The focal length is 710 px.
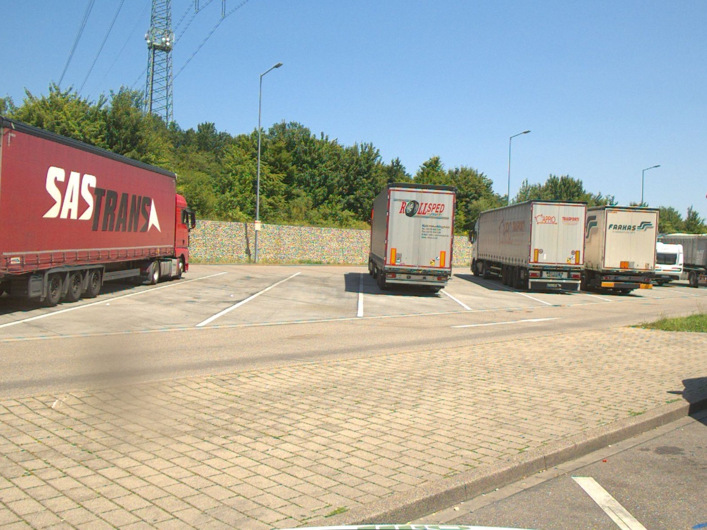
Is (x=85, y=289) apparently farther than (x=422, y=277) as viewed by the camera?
No

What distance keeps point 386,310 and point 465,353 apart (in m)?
10.4

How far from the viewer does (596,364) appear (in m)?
9.80

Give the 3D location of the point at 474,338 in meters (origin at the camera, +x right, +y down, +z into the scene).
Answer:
(2.28, 1.33, 13.40)

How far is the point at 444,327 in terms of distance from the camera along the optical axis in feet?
52.5

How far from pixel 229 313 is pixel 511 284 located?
2078 centimetres

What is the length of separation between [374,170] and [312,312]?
4459cm

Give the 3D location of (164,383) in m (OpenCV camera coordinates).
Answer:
(-1.96, 1.18, 7.49)

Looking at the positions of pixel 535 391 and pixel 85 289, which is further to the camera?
pixel 85 289

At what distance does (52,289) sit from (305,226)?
36211mm

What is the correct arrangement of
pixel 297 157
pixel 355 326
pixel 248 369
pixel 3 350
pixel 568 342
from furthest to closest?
1. pixel 297 157
2. pixel 355 326
3. pixel 568 342
4. pixel 3 350
5. pixel 248 369

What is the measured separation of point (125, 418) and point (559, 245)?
28129mm

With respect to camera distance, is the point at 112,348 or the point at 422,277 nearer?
the point at 112,348

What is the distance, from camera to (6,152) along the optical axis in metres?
15.0

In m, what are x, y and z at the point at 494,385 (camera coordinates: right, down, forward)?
(1.59, 1.30, 8.01)

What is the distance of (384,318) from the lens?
60.8ft

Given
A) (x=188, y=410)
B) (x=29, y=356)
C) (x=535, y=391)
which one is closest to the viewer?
(x=188, y=410)

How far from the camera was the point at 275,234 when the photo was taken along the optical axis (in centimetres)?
5023

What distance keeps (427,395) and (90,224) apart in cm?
1484

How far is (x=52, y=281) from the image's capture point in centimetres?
1766

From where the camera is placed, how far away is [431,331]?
1488 cm

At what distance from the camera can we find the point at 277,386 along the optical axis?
7.66m

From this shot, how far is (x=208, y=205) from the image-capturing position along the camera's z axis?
48.8 metres
